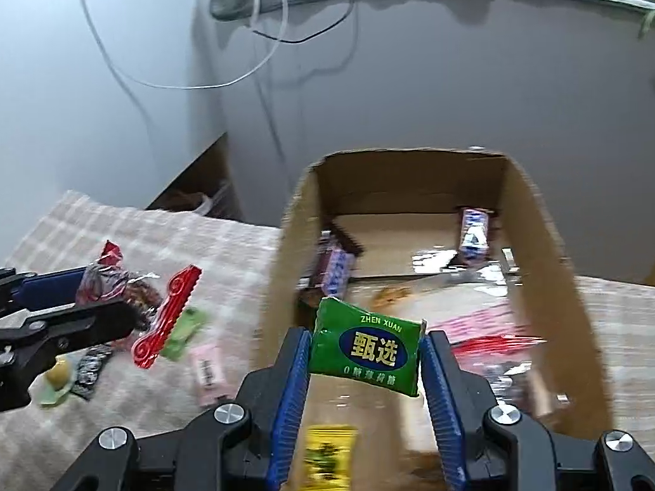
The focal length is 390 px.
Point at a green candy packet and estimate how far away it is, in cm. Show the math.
Location: (361, 345)
Edge pixels: (361, 380), (376, 314)
Apparent span = sqrt((376 - 361)^2 + (380 - 314)^2) = 68 px
Real span: about 2.1 cm
Depth = focal length * real span / apparent span = 390 * 2.1 / 68 = 12.0 cm
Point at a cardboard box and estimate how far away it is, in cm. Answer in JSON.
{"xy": [396, 203], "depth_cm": 32.9}
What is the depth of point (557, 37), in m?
0.46
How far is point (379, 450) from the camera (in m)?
0.19
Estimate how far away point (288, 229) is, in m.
0.24
